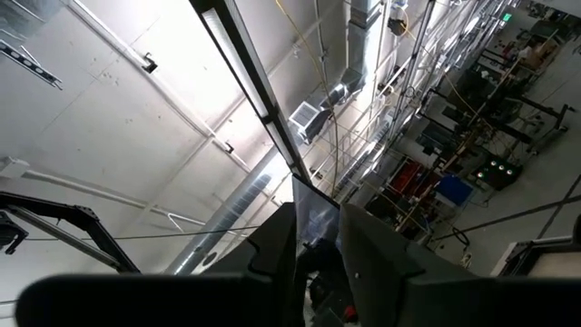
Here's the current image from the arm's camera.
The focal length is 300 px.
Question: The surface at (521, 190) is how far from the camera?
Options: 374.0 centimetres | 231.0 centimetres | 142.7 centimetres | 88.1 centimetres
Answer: 374.0 centimetres

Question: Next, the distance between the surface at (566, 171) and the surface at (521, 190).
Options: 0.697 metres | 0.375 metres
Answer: 0.697 metres

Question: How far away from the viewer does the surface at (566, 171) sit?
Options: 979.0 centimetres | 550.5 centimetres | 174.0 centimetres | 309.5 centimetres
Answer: 309.5 centimetres

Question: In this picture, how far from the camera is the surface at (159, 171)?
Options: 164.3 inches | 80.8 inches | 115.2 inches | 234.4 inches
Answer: 115.2 inches

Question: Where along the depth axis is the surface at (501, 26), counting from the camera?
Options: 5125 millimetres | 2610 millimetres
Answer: 5125 millimetres

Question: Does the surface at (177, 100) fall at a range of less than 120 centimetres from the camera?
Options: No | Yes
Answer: No

